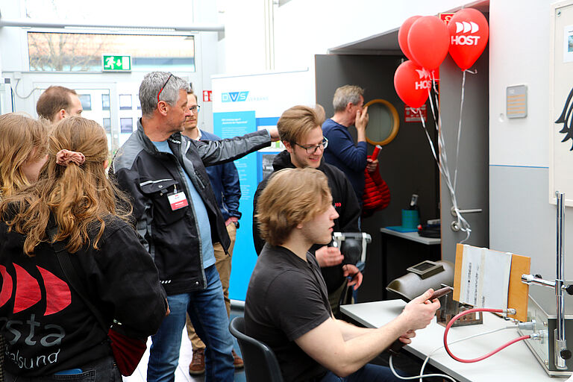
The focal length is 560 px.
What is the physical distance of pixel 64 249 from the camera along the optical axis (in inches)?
53.9

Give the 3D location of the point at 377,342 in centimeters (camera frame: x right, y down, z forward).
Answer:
(25, 42, 154)

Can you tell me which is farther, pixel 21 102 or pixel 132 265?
pixel 21 102

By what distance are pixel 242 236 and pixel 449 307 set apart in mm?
2716

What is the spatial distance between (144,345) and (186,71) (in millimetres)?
7478

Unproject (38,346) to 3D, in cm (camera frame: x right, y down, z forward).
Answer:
(-61, 38, 138)

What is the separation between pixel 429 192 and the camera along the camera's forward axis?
4.57 metres

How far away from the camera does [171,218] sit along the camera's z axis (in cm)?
217

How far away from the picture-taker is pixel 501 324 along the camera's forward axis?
1.98 m

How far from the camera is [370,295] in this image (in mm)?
4559

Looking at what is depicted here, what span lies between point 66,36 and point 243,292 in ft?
17.7

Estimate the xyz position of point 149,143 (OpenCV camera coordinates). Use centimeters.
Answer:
(-54, -19, 220)

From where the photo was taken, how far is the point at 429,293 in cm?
169

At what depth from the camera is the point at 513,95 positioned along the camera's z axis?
8.81 feet

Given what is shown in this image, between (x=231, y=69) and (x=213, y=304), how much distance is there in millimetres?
4035

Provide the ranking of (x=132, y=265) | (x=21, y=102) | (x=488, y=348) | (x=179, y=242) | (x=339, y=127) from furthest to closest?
(x=21, y=102) → (x=339, y=127) → (x=179, y=242) → (x=488, y=348) → (x=132, y=265)

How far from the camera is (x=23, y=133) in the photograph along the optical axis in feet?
5.73

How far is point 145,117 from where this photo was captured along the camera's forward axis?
7.41ft

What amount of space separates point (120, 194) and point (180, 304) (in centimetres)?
72

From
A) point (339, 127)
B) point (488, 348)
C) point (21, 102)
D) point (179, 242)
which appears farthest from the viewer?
point (21, 102)

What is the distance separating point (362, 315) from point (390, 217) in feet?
8.17

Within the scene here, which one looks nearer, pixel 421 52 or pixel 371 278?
pixel 421 52

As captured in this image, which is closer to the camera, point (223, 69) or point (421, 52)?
point (421, 52)
